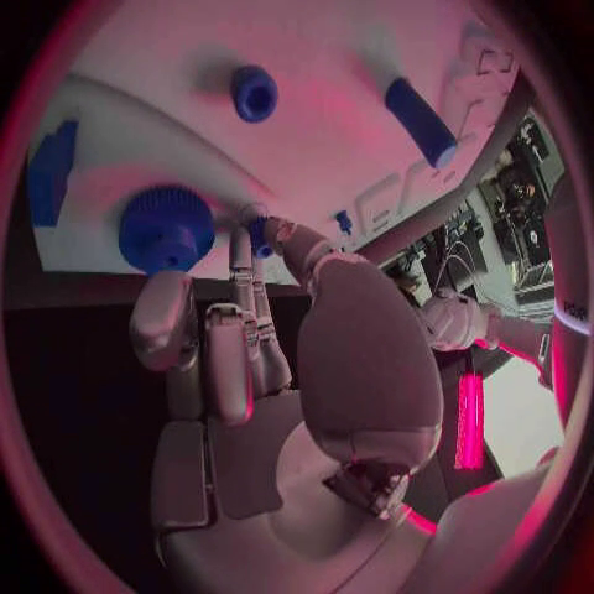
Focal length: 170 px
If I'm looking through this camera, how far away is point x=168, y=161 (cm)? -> 5.8 cm
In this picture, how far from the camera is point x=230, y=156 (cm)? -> 7.4 cm
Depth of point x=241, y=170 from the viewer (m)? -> 0.084 m
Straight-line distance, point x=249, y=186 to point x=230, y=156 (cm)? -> 2.4 cm
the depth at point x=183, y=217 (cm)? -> 7.7 cm
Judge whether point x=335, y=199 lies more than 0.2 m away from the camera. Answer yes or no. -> no
